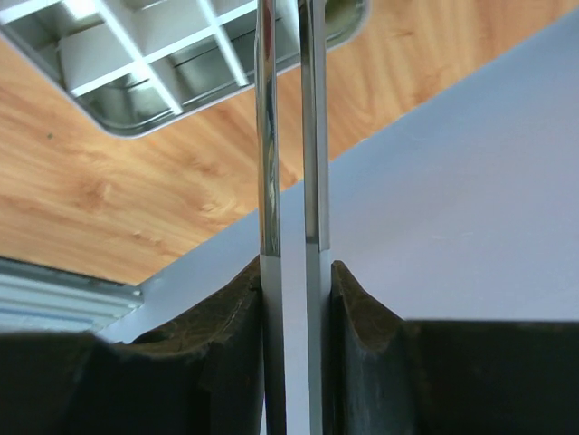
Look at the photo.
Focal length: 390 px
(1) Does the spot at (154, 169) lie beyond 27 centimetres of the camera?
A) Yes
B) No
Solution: A) Yes
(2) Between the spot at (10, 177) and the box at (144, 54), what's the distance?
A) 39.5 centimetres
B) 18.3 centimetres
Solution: B) 18.3 centimetres
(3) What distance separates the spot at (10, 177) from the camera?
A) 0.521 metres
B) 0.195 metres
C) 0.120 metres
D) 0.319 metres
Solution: D) 0.319 metres
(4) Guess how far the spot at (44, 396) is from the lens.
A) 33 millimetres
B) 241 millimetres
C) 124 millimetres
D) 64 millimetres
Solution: A) 33 millimetres
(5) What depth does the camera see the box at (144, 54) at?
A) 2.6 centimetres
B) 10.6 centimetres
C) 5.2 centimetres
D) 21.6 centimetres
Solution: D) 21.6 centimetres
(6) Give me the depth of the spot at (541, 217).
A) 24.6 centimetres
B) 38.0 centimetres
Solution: B) 38.0 centimetres
